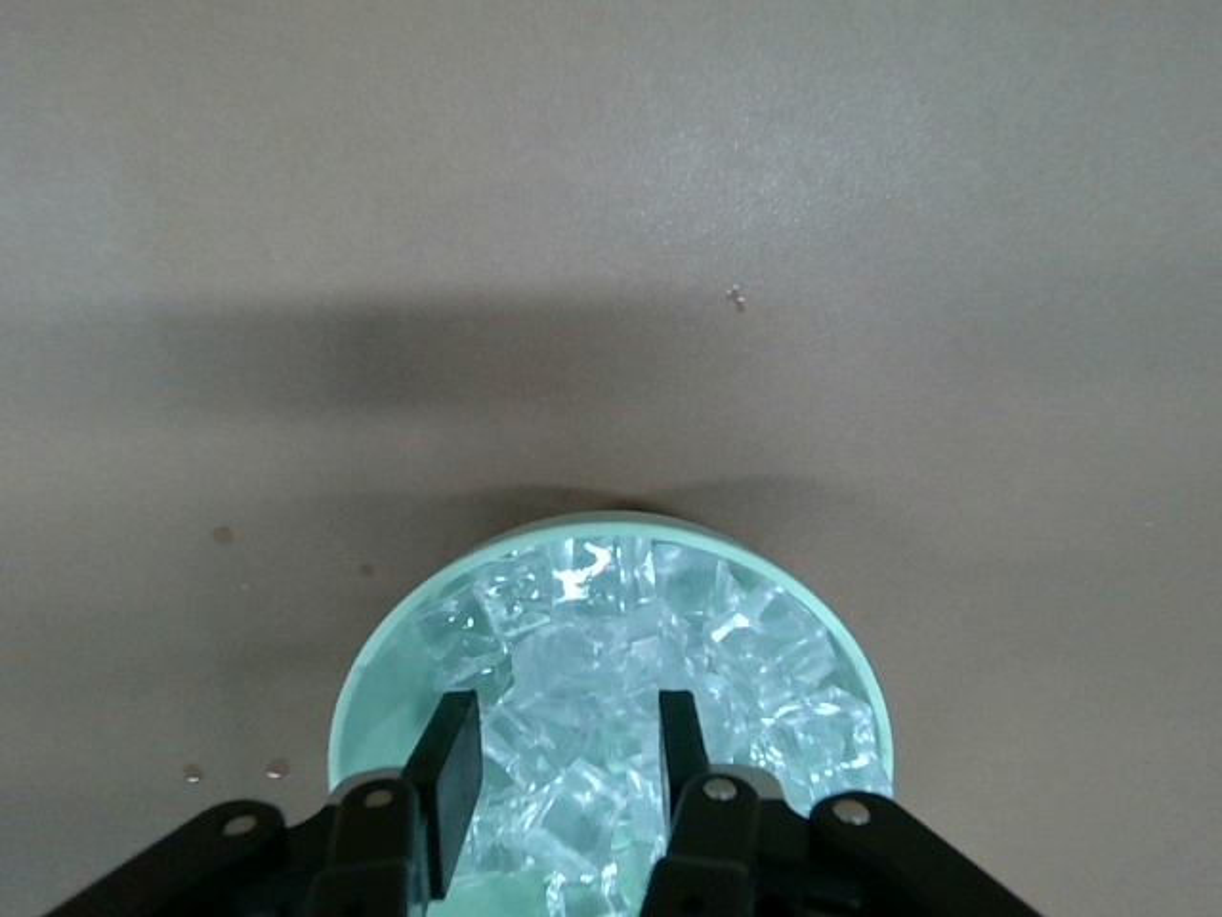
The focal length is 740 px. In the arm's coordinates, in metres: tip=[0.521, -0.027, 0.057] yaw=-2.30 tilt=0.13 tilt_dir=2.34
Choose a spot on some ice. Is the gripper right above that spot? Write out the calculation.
Ice: pixel (631, 669)
Where the gripper would land: (571, 681)
Gap right in the picture: about 0.014 m
Gap up in the picture: about 0.002 m
Picture right, in the arm's axes = (cos(yaw), sin(yaw)) = (cos(-2.30), sin(-2.30)) = (-0.666, -0.746)
Picture up, in the arm's axes = (-sin(yaw), cos(yaw)) = (0.746, -0.666)
Move = gap right * picture right + gap up * picture up = 0.014 * (-0.666, -0.746) + 0.002 * (0.746, -0.666) = (-0.008, -0.012) m
New position = tip + move = (0.521, -0.027) + (-0.008, -0.012) = (0.513, -0.039) m
Distance to move = sqrt((-0.008)^2 + (-0.012)^2) = 0.014 m
Lined up (within 0.02 m)? 0.014 < 0.02, so yes
